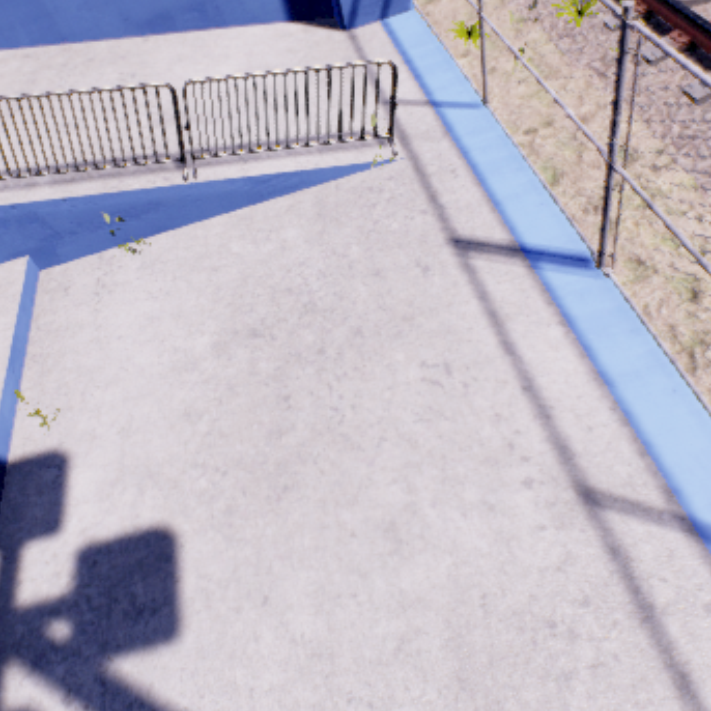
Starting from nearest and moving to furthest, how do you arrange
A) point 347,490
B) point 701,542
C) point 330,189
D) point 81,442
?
point 701,542, point 347,490, point 81,442, point 330,189

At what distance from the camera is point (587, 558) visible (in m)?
4.21

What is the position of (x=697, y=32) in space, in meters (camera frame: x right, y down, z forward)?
(3.32, -3.21, 6.54)

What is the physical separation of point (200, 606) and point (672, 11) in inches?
278

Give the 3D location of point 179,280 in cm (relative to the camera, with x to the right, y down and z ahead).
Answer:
(-170, -73, 615)

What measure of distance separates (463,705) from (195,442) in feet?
7.94

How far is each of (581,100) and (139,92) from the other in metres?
4.89

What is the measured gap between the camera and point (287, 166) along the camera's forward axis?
644 cm

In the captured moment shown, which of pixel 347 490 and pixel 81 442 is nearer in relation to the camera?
pixel 347 490

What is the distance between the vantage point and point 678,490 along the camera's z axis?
435 cm

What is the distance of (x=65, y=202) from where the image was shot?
6036 millimetres

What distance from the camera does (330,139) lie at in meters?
6.77

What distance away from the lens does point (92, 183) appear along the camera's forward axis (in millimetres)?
6156

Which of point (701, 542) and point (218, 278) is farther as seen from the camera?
point (218, 278)

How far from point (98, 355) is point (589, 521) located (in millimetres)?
4055

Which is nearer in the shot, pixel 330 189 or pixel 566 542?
pixel 566 542

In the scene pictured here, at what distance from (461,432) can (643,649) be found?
152cm

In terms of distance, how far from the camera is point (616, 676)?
387 centimetres

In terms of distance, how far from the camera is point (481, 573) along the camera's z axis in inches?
167

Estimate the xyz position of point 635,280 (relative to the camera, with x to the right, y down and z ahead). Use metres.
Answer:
(2.10, -0.62, 5.32)

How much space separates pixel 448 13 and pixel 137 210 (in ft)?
16.2

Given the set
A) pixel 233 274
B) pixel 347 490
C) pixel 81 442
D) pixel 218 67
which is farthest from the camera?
pixel 218 67

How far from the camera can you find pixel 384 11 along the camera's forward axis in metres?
8.31
